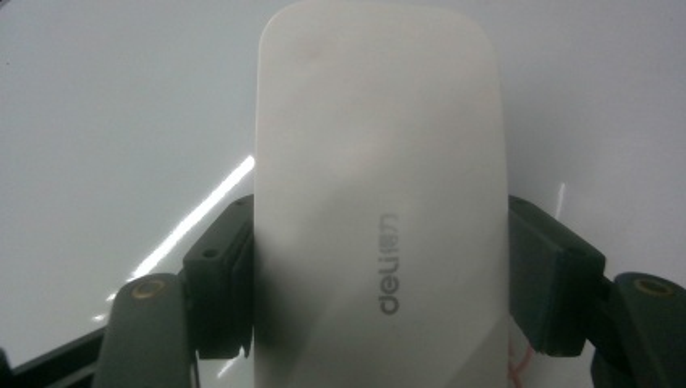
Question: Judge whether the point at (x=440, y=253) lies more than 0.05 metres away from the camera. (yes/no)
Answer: yes

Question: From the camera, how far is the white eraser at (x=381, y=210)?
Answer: approx. 0.083 metres

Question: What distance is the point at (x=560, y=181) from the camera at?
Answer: approx. 0.239 metres

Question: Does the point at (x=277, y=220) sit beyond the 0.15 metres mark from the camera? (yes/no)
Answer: no

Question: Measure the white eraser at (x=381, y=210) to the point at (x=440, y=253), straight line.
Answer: approx. 0.017 metres

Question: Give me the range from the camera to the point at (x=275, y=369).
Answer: approx. 0.081 metres

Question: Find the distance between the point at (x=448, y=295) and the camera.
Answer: approx. 0.083 metres

